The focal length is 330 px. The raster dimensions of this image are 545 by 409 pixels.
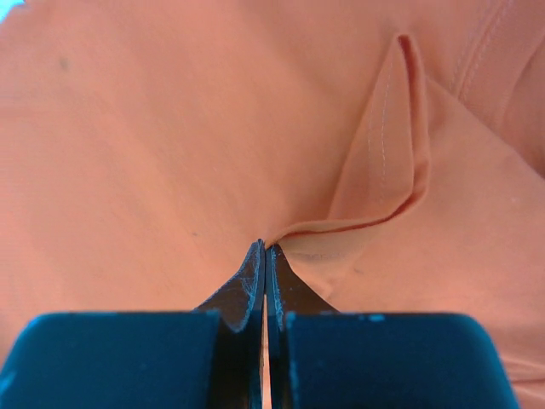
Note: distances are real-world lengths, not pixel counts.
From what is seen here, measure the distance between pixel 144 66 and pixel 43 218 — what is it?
14.6 cm

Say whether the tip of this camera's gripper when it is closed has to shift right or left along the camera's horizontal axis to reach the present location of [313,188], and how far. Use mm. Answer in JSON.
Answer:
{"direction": "right", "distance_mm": 24}

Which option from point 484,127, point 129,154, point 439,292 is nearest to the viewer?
point 484,127

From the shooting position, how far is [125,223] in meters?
0.22

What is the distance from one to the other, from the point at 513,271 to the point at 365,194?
76mm

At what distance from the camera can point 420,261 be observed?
0.536 ft

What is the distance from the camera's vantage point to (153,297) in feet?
0.76

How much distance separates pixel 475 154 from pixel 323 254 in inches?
3.29

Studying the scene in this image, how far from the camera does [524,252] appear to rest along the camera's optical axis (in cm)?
14.9

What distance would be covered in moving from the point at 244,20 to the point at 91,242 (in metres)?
0.18

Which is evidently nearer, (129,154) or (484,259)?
(484,259)

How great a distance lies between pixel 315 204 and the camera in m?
0.17

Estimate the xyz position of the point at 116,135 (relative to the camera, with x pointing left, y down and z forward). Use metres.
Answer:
(0.094, -0.042, 0.200)

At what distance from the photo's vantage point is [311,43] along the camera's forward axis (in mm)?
151

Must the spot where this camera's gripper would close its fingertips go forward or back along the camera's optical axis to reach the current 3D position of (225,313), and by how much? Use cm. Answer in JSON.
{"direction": "back", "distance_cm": 7.4}

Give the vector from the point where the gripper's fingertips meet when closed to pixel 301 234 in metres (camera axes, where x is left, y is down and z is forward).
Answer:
(-0.017, -0.006, 0.016)

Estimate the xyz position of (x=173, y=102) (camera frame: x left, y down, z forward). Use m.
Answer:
(0.054, -0.056, 0.182)

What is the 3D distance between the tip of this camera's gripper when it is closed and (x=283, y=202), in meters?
0.04

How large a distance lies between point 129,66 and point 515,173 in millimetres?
199

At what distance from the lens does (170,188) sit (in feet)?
0.66

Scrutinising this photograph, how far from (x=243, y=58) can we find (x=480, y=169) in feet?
0.40

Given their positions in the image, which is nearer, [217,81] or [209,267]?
[217,81]

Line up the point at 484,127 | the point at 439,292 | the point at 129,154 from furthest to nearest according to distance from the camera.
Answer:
the point at 129,154 → the point at 439,292 → the point at 484,127

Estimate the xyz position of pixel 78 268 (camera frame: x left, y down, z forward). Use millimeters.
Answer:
(145, 48, 248)

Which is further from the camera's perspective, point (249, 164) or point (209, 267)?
point (209, 267)

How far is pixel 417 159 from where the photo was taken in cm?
14.8

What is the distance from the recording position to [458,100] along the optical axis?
0.14m
